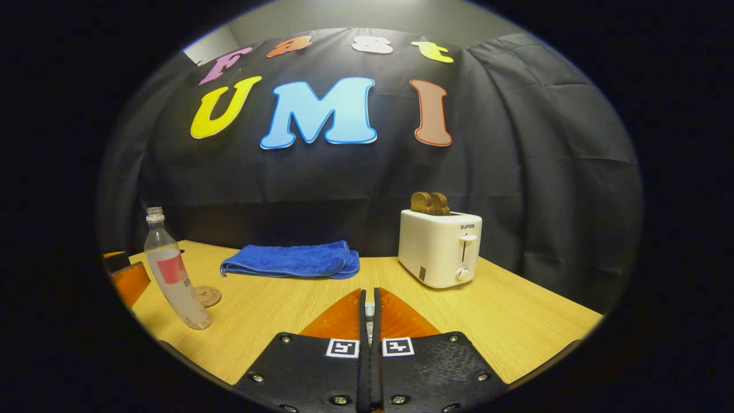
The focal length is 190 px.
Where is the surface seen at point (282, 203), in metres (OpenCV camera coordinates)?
(-0.252, -0.026, 0.498)

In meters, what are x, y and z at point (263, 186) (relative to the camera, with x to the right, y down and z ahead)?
(-0.314, -0.085, 0.481)

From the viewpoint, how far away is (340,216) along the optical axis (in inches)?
20.79

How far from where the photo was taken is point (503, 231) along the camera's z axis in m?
0.502

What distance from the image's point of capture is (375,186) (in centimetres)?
52.6

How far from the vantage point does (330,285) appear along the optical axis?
35.9 cm

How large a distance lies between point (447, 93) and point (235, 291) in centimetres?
95.0

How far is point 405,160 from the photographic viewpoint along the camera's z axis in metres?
0.529

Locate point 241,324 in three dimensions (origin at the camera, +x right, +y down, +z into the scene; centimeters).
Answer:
(-19.6, 19.8, 17.6)

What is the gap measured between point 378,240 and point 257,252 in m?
0.368

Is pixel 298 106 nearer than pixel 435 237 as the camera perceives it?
No

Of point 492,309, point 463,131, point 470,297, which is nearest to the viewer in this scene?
point 492,309

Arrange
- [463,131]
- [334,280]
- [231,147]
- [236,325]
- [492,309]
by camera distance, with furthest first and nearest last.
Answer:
[463,131] → [231,147] → [334,280] → [492,309] → [236,325]

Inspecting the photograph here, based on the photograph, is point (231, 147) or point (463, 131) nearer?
point (231, 147)

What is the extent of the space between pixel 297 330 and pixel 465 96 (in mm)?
943

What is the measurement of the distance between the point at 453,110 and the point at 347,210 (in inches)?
22.44

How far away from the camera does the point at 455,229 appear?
30.6 centimetres

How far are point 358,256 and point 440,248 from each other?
0.271 meters

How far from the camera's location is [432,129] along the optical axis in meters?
0.528

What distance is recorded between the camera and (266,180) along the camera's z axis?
1.577 ft

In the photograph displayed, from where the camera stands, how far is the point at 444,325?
208mm

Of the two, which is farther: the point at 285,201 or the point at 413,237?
the point at 285,201

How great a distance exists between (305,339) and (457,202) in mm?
608
